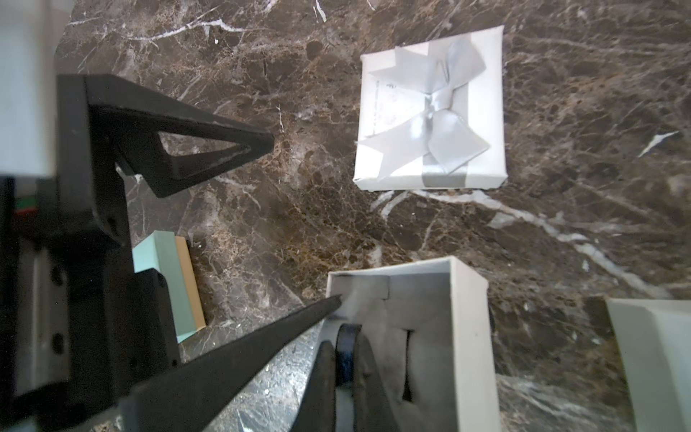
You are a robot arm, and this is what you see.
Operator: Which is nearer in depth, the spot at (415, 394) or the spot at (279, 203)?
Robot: The spot at (415, 394)
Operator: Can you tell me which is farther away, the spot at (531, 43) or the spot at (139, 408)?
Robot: The spot at (531, 43)
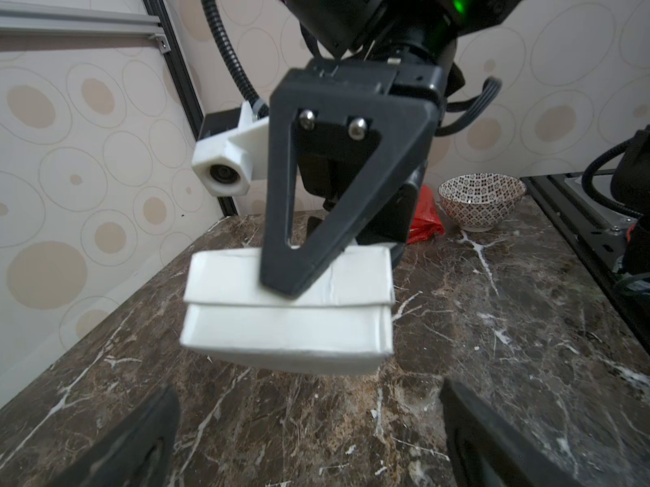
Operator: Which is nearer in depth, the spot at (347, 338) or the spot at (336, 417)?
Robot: The spot at (347, 338)
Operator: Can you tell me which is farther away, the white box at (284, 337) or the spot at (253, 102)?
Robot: The spot at (253, 102)
